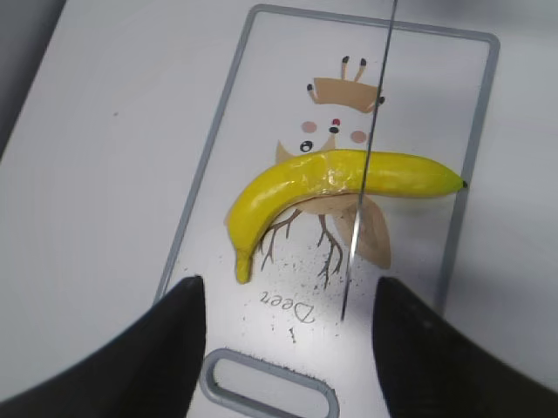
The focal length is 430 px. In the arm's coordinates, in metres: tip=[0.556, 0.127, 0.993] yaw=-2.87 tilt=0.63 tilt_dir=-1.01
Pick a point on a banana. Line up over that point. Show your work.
Banana: at (326, 173)
Going straight down, the gripper lands at: (343, 304)
Error right in the image ≈ -0.007 m
Error up in the image ≈ 0.092 m
Image right, in the arm's axes = (cos(yaw), sin(yaw)) = (cos(-2.87), sin(-2.87)) = (-0.963, -0.268)
Image up, in the arm's axes = (-sin(yaw), cos(yaw)) = (0.268, -0.963)
Move = error right * image right + error up * image up = -0.007 * (-0.963, -0.268) + 0.092 * (0.268, -0.963) = (0.031, -0.087) m
Goal = tip + move = (0.556, 0.127) + (0.031, -0.087) = (0.587, 0.040) m
Length of the move = sqrt(0.031^2 + (-0.087)^2) = 0.092 m
Lined up to begin with (within 0.02 m)? 0.092 >= 0.02, so no
